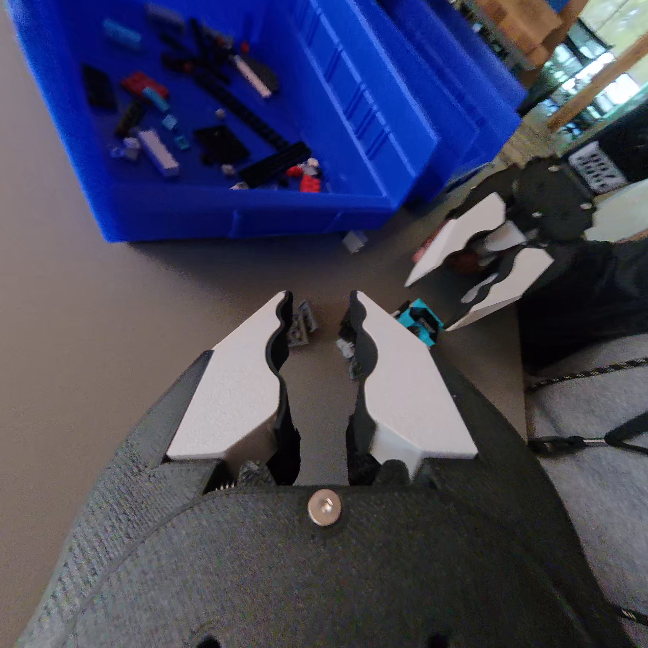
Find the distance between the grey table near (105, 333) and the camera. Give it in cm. About 14.4 cm.
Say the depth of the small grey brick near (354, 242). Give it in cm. About 25.3 cm.
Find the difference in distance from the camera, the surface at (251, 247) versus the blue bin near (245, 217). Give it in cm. About 4.8 cm.
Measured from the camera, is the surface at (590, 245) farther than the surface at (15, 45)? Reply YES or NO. YES.
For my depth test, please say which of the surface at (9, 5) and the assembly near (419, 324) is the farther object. The assembly near (419, 324).
